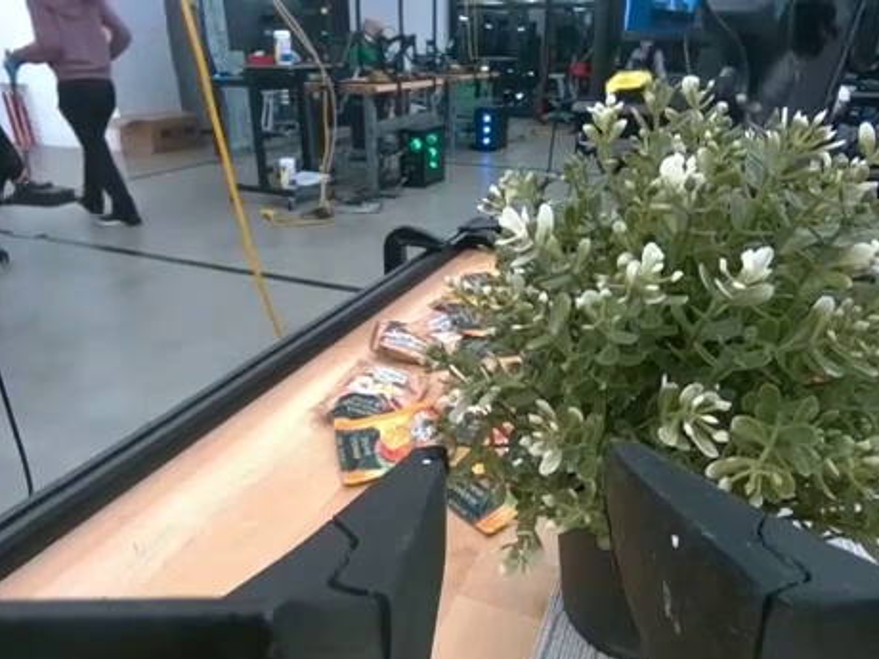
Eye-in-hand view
Question: Quick one: lateral offset from the jaws to the plant?
Answer: right by 46 millimetres

Question: What is the projected distance from the fingertips to the plant along the approach direction?
Answer: 62 millimetres

